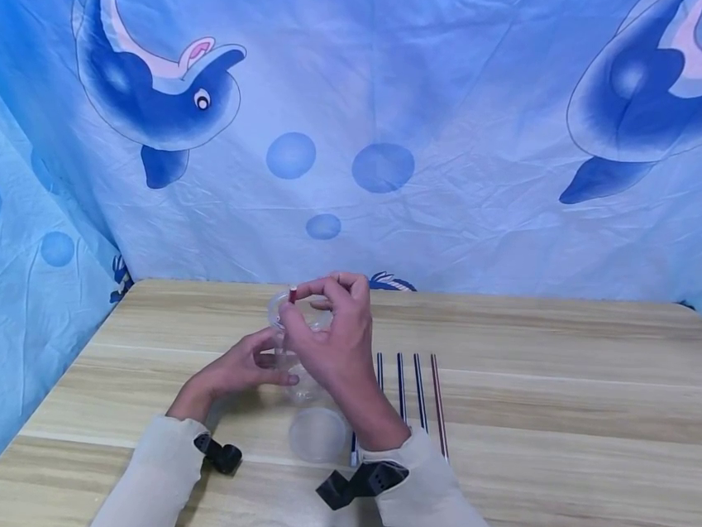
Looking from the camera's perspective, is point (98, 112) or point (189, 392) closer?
point (189, 392)

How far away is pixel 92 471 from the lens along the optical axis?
426mm

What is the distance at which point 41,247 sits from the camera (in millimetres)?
525

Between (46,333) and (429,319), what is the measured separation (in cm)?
61.6

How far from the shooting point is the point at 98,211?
685 mm

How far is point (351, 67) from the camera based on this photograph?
466mm

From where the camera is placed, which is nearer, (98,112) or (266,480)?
(266,480)

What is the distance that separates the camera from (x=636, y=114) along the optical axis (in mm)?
514

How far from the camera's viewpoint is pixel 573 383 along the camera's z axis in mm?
571

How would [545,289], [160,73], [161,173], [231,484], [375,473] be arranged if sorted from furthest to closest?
[545,289]
[161,173]
[160,73]
[231,484]
[375,473]

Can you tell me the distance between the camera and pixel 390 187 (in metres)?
0.591

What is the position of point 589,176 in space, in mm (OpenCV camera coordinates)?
(321, -131, 570)

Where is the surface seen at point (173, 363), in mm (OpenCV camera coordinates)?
(-279, 176, 573)

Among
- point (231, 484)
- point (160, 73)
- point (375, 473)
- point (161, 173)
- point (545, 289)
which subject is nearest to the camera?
point (375, 473)

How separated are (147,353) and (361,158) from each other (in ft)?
1.564

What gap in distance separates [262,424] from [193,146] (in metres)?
0.442

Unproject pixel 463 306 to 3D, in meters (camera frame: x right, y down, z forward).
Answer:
(0.195, 0.085, 0.702)

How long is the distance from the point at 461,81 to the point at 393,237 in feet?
0.866

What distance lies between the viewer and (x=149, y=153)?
554mm

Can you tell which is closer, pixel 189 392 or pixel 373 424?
pixel 373 424

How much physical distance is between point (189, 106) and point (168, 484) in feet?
1.665

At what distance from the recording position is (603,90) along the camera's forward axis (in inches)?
19.47

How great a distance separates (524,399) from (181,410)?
0.448 m
